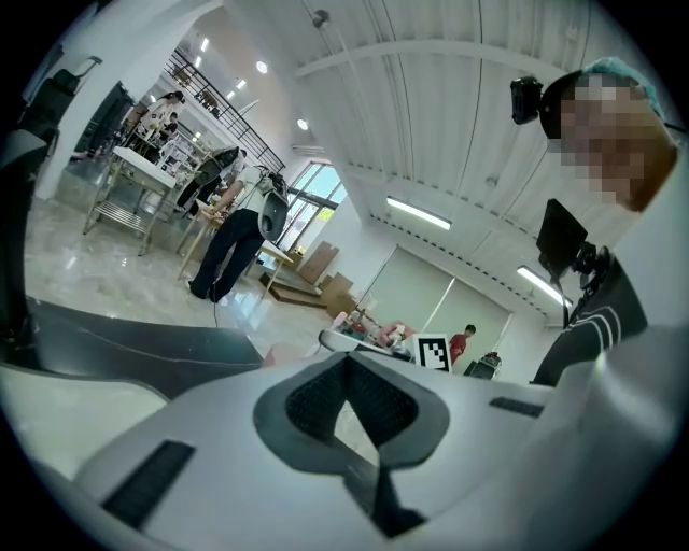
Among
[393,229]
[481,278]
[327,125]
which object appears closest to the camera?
[327,125]

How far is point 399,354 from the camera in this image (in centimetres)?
20.0

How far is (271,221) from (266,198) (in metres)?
0.21

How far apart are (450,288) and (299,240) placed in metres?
4.49

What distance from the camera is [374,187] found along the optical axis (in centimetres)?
288.2

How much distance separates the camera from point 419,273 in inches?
140.04

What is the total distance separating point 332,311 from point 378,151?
322.7cm

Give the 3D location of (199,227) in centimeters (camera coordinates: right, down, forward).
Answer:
(-204.4, -65.9, 180.8)

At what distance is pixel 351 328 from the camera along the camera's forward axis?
2.50m

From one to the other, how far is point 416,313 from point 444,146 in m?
3.11

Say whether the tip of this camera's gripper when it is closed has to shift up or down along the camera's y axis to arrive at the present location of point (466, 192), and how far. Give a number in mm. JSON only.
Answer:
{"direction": "up", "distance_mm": 1087}

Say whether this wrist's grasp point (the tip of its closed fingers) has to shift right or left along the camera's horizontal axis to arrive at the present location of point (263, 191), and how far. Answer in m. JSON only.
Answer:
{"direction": "left", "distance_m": 0.690}

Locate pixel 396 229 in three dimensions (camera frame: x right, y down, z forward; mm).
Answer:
(1307, -1105, 3866)

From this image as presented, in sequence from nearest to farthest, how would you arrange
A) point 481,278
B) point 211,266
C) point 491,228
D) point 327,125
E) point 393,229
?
point 211,266, point 491,228, point 327,125, point 481,278, point 393,229

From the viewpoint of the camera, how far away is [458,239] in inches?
102.94

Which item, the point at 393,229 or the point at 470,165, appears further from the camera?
the point at 393,229

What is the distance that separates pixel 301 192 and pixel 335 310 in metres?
4.59

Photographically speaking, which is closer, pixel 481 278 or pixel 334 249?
pixel 481 278

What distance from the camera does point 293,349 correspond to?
21.4 cm

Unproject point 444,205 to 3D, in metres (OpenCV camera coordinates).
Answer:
(1.443, -1.001, 2.034)

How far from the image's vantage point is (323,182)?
5.40 m

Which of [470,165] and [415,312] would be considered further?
[415,312]

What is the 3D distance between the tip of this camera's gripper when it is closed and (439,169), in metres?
2.33

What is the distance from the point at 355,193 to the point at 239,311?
120.79 inches

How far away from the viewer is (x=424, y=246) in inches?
138.94

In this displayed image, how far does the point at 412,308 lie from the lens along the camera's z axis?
3.45 metres

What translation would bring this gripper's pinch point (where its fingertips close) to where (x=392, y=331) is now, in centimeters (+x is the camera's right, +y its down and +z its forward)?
(94.8, 110.0, 294.3)
